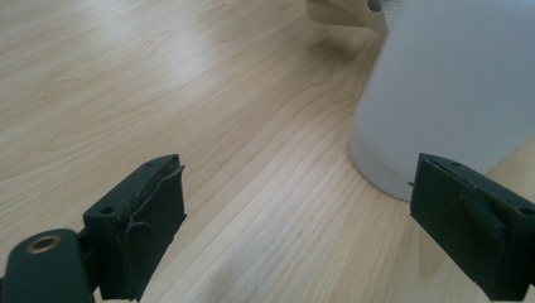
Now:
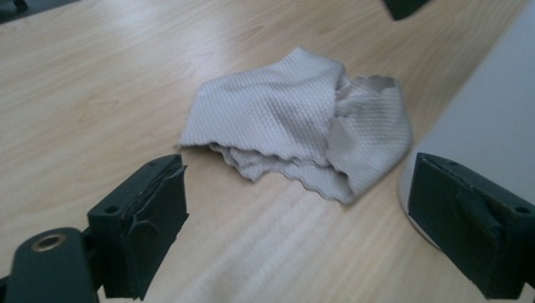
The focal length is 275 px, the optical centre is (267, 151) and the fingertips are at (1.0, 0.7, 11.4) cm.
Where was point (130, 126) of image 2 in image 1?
[94, 100]
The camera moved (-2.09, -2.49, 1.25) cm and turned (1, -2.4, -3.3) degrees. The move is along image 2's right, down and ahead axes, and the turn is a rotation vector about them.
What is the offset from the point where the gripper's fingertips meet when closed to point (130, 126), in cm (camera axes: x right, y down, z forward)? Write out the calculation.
Match in image 1: (94, 100)
Lens distortion: small
Without the rotation = (94, 100) rotated by (-1, 2.4, 3.3) degrees = (113, 97)
Parallax in y = 97 - 126 = -29 px
Pixels from centre = 97 - 151 = -54 px
Depth = (focal length * move down - pixels from centre * move ahead) / parallax = (275 * (-2.49) - (-54) * 1.25) / (-29) = (-684.75 - (-67.5)) / (-29) = -617.25 / (-29) = 21.3 cm
Right of the camera = (x - centre x) * depth / focal length = (130 - 267) * 21.3 / 275 = -10.6 cm
Down from the camera = (y - centre y) * depth / focal length = (126 - 151) * 21.3 / 275 = -1.9 cm
From the fingertips = (right, down, depth) - fingertips = (-10.6, -1.9, 21.3) - (1.0, 0.7, 11.4) = (-11.6, -2.6, 9.9) cm
Is that point where the fingertips would close? no
